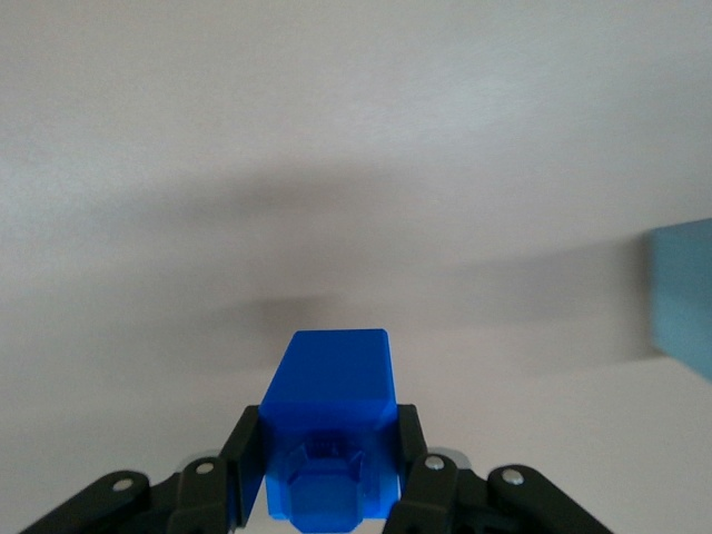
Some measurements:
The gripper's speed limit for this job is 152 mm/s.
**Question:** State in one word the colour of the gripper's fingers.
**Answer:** Black

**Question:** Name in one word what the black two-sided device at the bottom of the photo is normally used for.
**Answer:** Gripping

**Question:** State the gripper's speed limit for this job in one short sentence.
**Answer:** The gripper's speed limit is 152 mm/s.

**Question:** Tell me if the point at (600, 237) is nearer to the camera than 50 centimetres.
**Answer:** yes

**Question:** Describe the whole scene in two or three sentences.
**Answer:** A black gripper at the bottom of the view has a bright blue object between its fingers. A light blue-gray block is partly visible at the right edge. The background is a plain, pale surface with soft shadows across it.

**Question:** Based on this photo, what's the distance between the light blue-gray block at pixel (684, 296) and the point at (66, 356)? No need to be exact.
**Answer:** Best guess: 44 centimetres.

**Question:** Give the depth of the light blue-gray block at pixel (684, 296) relative to the camera. No need to be exact.
**Answer:** Somewhere near 27 centimetres.

